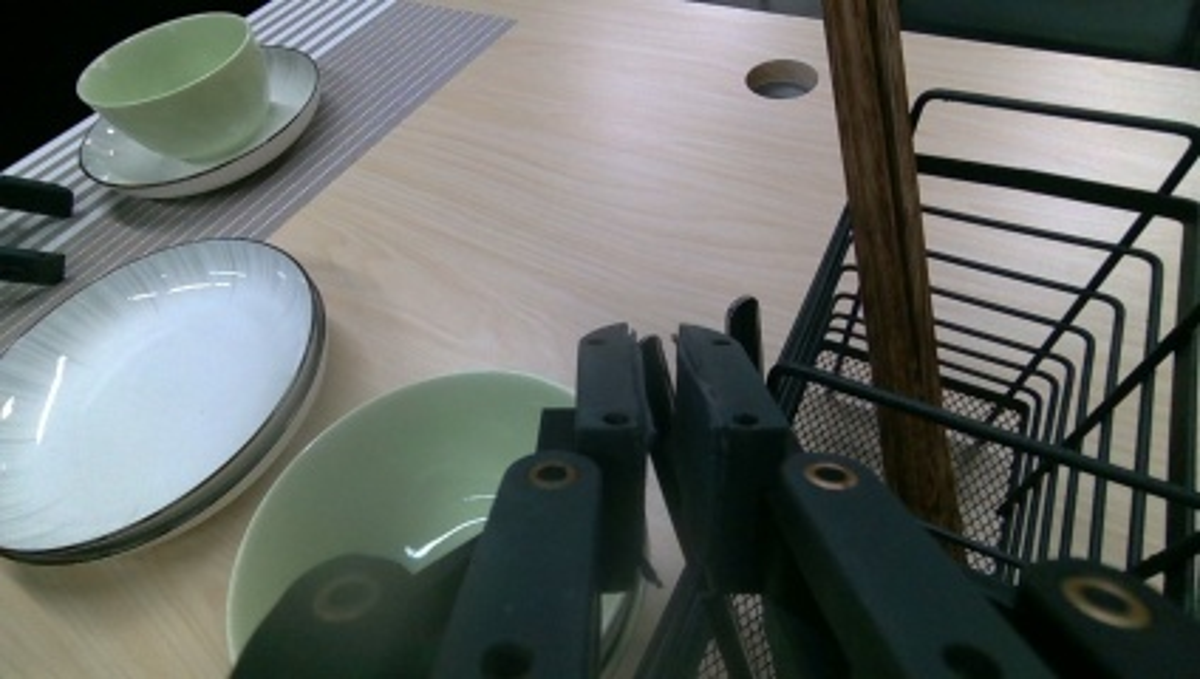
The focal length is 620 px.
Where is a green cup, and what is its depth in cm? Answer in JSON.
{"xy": [202, 46], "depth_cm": 47.2}
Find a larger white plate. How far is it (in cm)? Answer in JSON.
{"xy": [159, 374], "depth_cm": 33.3}
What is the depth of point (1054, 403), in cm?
24.7
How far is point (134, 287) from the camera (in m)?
0.349
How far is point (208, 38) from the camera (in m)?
0.468
